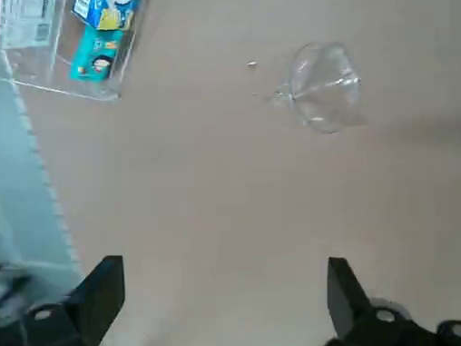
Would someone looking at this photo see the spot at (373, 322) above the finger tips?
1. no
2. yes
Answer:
1.
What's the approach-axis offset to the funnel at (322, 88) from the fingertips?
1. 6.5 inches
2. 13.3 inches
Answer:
2.
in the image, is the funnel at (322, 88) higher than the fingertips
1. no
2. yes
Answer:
2.
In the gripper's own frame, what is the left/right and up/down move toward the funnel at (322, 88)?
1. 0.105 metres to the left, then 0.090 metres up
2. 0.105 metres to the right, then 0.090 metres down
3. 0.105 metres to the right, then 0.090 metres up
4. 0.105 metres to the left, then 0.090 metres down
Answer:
3.
